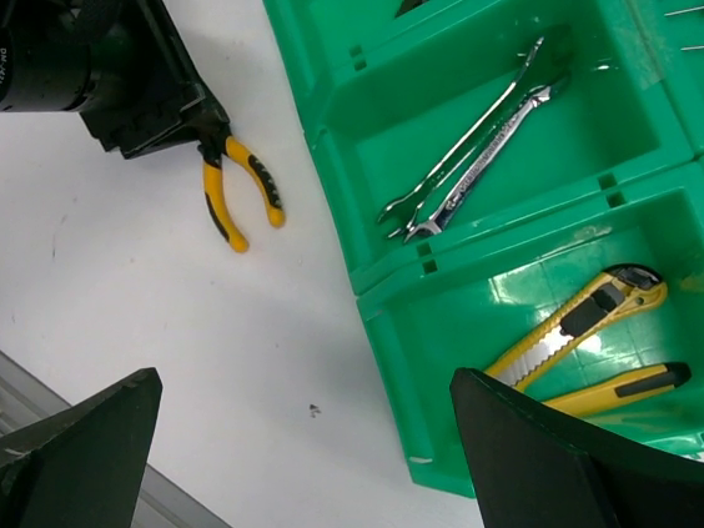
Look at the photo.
Are both of these false from the camera's view: 'the yellow utility knife at (x=627, y=290) is left of the gripper' and 'the gripper is right of the yellow utility knife at (x=627, y=290)'?
=> Yes.
Would moving the gripper rightward in the image take it from the yellow utility knife at (x=627, y=290) toward the pliers at (x=217, y=144)?
=> No.
Suppose you tipped the photo onto its side so its top edge faced right. Which of the pliers at (x=217, y=144) or the yellow utility knife at (x=627, y=290) would sit nearer the right edge?
=> The pliers.
If the gripper's shell got scuffed by the pliers at (x=217, y=144), which side, left or right in the camera's view, would the scuff most likely be on?
=> Left.
